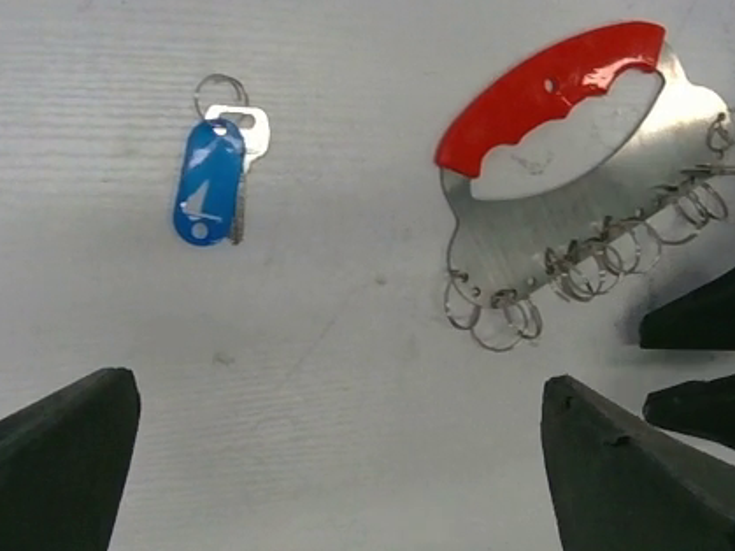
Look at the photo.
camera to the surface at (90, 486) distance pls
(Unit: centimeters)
12.3 centimeters from the camera.
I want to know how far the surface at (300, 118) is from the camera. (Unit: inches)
Its depth is about 11.8 inches.
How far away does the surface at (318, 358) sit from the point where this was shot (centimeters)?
Depth: 31.3 centimeters.
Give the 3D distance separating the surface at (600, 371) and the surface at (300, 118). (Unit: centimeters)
Just about 17.7 centimeters.
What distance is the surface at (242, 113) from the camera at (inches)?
That's 11.5 inches.
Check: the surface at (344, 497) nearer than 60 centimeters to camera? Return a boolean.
true
